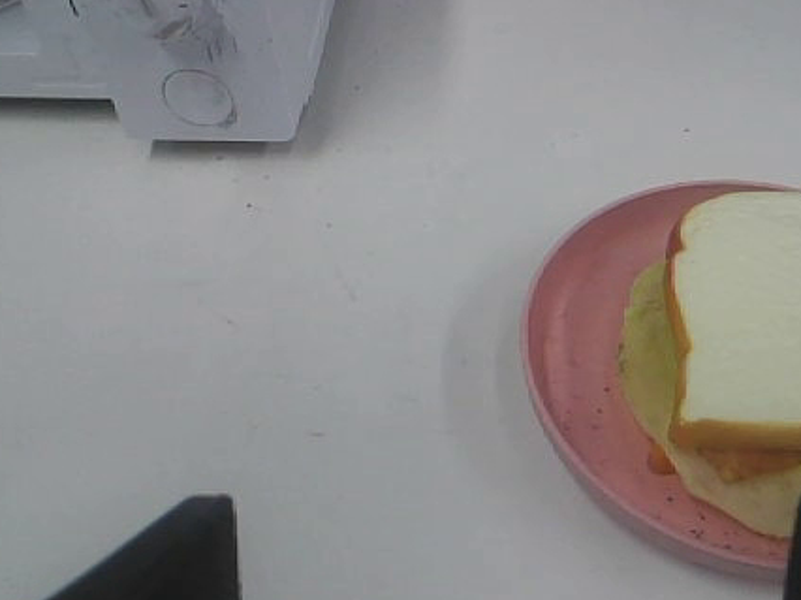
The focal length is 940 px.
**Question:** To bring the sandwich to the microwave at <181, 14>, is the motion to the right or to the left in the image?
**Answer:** Left.

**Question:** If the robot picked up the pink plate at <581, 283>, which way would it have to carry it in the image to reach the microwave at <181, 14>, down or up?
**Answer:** Up.

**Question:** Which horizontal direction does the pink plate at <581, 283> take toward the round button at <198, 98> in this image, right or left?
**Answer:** Left.

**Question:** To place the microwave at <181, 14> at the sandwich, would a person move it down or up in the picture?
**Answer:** Down.

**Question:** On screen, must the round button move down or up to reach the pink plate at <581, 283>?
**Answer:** Down.

